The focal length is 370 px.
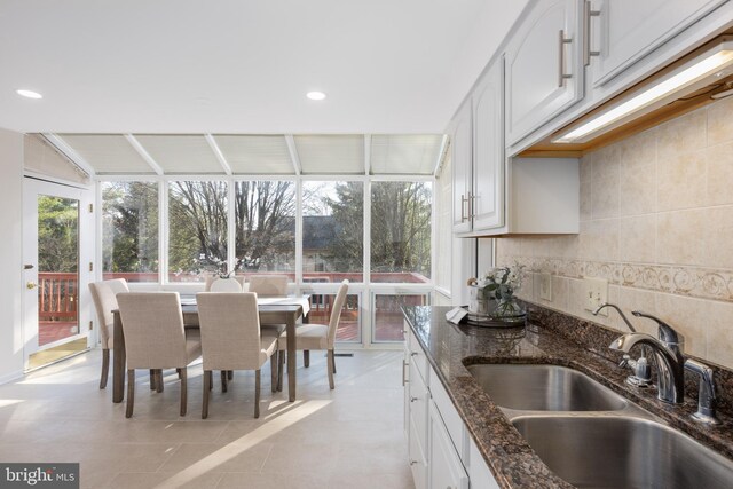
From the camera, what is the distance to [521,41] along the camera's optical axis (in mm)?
1376

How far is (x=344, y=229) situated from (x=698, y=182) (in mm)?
3845

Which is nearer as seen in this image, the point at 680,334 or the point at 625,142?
the point at 680,334

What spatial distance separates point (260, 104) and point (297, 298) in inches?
73.9

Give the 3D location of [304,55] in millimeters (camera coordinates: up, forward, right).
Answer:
(1162, 2299, -384)

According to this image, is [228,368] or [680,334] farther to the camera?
[228,368]

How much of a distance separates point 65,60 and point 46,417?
2534 mm

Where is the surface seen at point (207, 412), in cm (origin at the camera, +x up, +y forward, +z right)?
(-126, 279, -118)

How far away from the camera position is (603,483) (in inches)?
38.4

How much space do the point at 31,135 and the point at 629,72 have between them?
514cm

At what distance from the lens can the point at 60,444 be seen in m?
2.39

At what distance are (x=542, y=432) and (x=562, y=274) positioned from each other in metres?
0.92

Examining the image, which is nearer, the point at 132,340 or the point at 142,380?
the point at 132,340

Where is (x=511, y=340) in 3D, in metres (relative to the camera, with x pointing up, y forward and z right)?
(-0.41, 1.61, 0.62)

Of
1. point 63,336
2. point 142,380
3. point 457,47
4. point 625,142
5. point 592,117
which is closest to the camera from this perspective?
point 592,117

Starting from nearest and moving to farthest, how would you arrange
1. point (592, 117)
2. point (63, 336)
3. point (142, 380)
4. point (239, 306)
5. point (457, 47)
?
1. point (592, 117)
2. point (457, 47)
3. point (239, 306)
4. point (142, 380)
5. point (63, 336)

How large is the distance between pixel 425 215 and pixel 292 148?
1785 mm

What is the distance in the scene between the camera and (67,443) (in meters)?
2.41

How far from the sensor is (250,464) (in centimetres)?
219

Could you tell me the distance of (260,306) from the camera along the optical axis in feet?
10.4

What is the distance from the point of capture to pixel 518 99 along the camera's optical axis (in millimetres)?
1390

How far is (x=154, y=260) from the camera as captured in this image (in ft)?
15.6

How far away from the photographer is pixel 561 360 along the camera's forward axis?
132 cm
